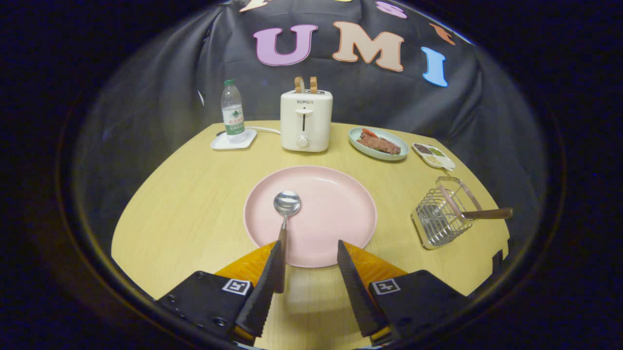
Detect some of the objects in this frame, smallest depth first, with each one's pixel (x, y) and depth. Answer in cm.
1. metal spoon: [287, 203]; 25.8 cm
2. pink plate: [335, 206]; 27.4 cm
3. white toaster: [305, 117]; 34.3 cm
4. plastic bottle: [231, 104]; 34.9 cm
5. cooked steak: [383, 145]; 41.6 cm
6. white divided dish: [434, 161]; 42.8 cm
7. white divided dish: [221, 142]; 44.4 cm
8. light green plate: [354, 134]; 52.0 cm

